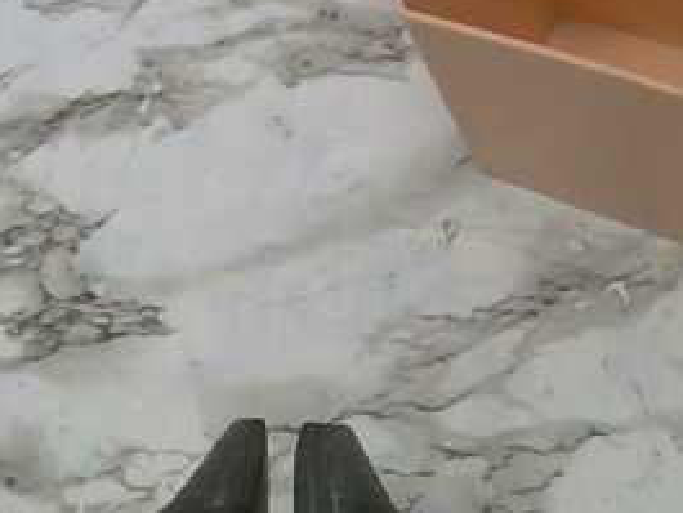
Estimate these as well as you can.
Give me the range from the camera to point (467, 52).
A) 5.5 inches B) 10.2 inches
B) 10.2 inches

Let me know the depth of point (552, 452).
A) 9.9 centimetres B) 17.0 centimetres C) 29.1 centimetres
C) 29.1 centimetres

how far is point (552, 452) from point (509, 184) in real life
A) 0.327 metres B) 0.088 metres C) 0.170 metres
B) 0.088 metres

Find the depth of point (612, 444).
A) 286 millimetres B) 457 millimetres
A) 286 millimetres

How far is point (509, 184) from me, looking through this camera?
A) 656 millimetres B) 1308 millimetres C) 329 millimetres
C) 329 millimetres

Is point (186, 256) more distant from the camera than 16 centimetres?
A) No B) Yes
B) Yes

